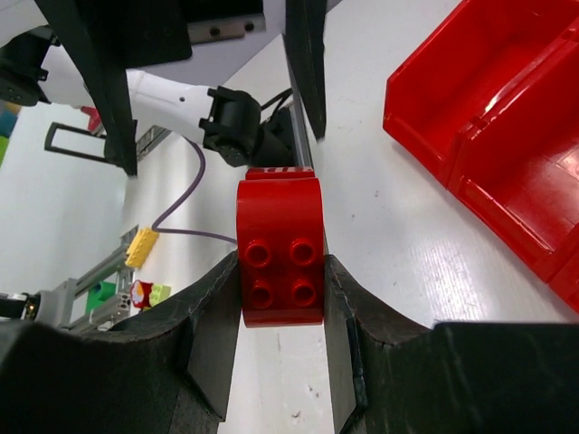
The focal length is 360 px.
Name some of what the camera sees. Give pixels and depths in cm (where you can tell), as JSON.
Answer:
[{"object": "glossy red tray", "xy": [470, 117]}, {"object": "red arch brick", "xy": [280, 237], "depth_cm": 13.3}]

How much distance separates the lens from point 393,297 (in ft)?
1.249

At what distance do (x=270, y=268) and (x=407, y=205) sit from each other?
0.305 meters

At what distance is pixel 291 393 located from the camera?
0.422 m

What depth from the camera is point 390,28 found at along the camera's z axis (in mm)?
515

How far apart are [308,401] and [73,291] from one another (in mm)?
818

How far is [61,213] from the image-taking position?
83.73 inches

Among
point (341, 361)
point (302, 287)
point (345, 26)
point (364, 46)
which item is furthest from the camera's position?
point (345, 26)

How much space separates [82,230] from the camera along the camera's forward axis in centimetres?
217.6

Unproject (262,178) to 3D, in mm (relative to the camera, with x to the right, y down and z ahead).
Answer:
(-15, -16, 160)

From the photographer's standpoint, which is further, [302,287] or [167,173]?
[167,173]

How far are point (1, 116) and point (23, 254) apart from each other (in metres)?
0.922

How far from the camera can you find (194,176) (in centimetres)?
75.6

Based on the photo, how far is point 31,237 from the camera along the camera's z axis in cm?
195.7

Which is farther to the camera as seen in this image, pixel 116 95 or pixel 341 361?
pixel 116 95

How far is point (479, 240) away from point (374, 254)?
11.5 cm

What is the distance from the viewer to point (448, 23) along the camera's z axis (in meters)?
0.352

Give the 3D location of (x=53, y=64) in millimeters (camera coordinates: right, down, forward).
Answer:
(-274, -170, 397)
